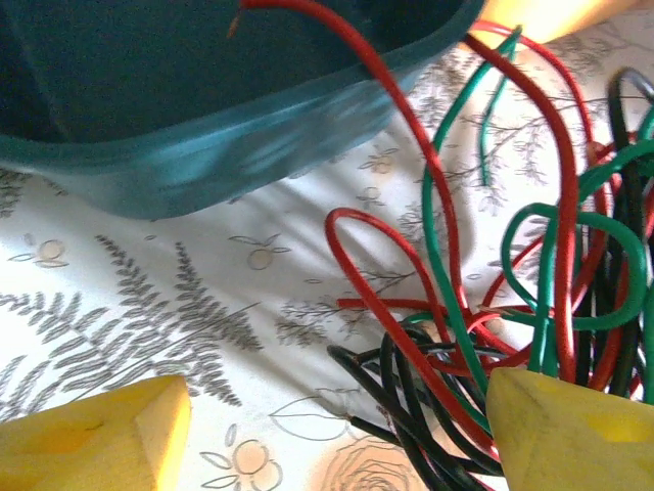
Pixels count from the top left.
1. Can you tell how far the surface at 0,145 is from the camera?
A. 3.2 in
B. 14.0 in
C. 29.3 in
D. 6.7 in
A. 3.2 in
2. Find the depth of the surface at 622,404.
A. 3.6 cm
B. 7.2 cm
B. 7.2 cm
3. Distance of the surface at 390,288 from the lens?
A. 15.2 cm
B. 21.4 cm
A. 15.2 cm
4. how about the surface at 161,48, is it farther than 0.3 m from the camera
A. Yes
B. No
B. No
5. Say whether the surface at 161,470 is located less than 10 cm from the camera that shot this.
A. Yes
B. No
A. Yes
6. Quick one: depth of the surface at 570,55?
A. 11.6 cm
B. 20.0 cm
B. 20.0 cm
